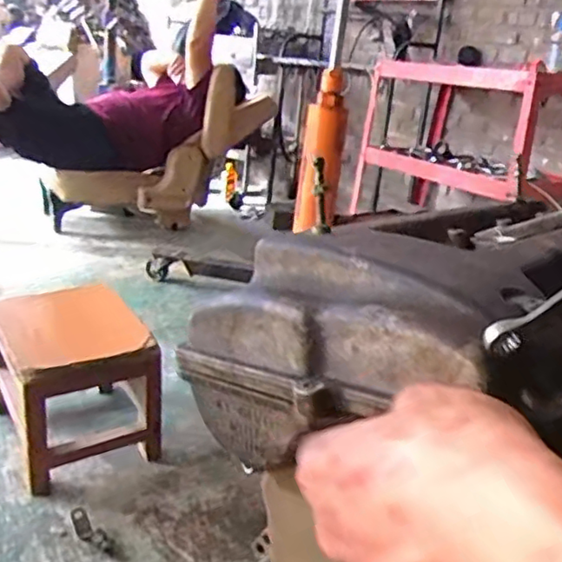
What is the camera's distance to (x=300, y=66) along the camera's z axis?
8.827ft

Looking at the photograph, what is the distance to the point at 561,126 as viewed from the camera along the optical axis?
1.93 meters

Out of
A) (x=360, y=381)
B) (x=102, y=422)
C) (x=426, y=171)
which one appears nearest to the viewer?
(x=360, y=381)

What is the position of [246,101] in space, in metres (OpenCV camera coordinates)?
(-0.158, -0.821, 2.744)

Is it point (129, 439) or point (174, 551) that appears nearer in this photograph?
point (174, 551)

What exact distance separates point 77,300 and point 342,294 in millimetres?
926

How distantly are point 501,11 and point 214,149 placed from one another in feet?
3.88

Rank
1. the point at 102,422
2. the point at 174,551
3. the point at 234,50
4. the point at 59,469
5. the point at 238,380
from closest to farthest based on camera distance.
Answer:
the point at 238,380 → the point at 174,551 → the point at 59,469 → the point at 102,422 → the point at 234,50

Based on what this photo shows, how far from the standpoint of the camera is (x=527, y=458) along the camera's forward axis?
0.14 metres

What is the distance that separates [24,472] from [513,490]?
1.06m

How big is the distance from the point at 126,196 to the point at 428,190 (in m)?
1.11

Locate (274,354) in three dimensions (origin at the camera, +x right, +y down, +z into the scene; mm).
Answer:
(-3, 39, 322)

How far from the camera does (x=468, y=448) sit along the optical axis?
154mm

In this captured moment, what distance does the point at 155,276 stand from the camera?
1.90 metres

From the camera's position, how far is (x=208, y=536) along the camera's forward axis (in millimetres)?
938

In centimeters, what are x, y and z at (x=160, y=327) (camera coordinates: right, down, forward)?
(-31.6, 12.2, 161.5)

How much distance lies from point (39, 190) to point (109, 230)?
286 mm

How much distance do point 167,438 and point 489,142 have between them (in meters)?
1.58

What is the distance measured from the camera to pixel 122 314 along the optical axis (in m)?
1.09

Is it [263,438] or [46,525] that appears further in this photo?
[46,525]

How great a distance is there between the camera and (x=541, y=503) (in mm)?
131

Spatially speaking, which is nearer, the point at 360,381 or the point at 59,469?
the point at 360,381

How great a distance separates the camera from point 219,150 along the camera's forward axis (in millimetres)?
2421
